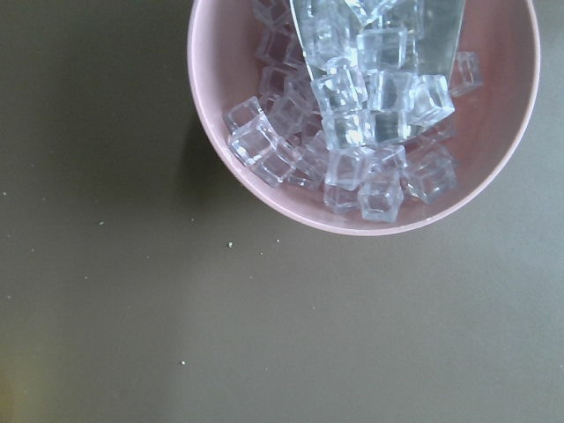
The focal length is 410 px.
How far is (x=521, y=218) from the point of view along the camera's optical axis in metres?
0.343

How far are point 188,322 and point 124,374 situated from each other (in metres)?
0.064

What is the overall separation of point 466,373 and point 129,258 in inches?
11.56

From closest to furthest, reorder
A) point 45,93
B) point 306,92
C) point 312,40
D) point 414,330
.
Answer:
1. point 312,40
2. point 306,92
3. point 45,93
4. point 414,330

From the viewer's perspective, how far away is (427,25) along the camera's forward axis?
0.778 feet

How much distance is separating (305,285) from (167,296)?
10.9 cm

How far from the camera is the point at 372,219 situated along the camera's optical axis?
24.7 cm

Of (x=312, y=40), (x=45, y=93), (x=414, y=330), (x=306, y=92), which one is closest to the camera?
(x=312, y=40)

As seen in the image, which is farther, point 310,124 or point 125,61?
point 125,61

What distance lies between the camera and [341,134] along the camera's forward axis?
24.4cm

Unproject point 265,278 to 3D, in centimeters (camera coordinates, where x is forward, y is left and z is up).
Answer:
(32.5, 1.4, -5.4)

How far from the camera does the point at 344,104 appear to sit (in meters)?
0.239

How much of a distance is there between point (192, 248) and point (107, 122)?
0.115 meters

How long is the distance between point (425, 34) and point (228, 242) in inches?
7.80

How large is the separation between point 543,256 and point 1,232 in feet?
1.431

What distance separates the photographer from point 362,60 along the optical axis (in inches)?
9.13

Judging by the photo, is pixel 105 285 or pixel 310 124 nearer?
pixel 310 124

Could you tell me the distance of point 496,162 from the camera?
0.782 feet

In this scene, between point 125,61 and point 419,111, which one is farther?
point 125,61

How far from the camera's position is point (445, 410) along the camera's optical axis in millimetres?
344

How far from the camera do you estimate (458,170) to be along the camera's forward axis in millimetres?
260

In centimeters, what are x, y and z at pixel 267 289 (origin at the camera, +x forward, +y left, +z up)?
(32.6, 1.3, -6.3)

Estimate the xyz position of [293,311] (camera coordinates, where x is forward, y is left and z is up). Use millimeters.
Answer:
(328, -8, -82)
